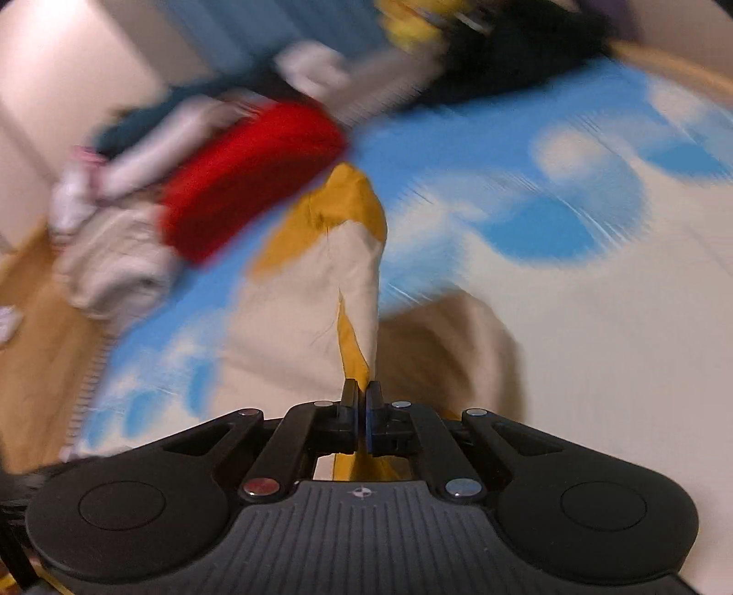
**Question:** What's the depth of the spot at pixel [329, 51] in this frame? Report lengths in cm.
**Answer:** About 106.3 cm from the camera.

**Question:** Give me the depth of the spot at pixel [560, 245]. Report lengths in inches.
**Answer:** Maybe 13.8 in.

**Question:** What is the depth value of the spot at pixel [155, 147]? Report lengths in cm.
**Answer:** About 81.8 cm from the camera.

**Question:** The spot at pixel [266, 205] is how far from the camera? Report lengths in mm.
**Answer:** Approximately 856 mm.

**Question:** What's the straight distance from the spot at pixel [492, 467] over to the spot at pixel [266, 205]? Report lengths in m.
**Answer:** Close to 0.892 m.

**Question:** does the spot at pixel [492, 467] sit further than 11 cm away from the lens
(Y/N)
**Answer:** N.

